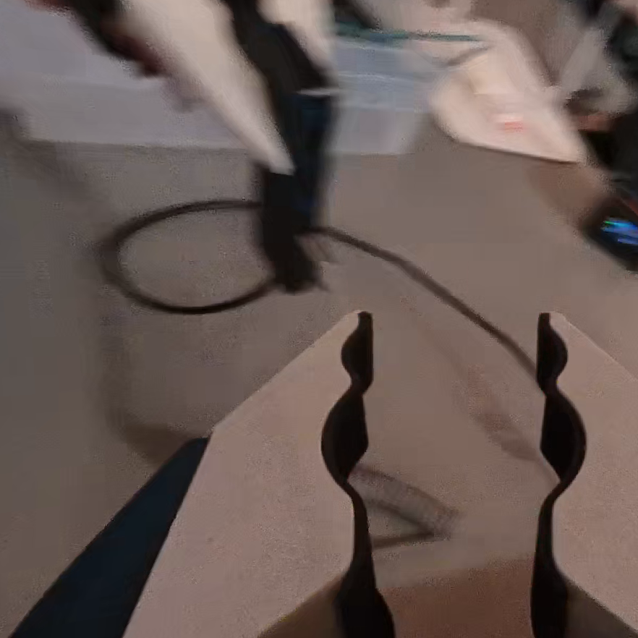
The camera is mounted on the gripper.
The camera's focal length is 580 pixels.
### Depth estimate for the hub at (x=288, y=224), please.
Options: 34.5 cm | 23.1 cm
23.1 cm

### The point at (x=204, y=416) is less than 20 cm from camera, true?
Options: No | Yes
No

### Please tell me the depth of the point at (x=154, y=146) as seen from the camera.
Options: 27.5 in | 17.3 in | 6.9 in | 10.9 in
17.3 in

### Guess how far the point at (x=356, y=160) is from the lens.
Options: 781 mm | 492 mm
492 mm

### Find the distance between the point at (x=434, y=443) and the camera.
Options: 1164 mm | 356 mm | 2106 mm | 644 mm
356 mm

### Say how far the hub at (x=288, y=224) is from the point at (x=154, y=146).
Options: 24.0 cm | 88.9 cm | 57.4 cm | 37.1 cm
24.0 cm

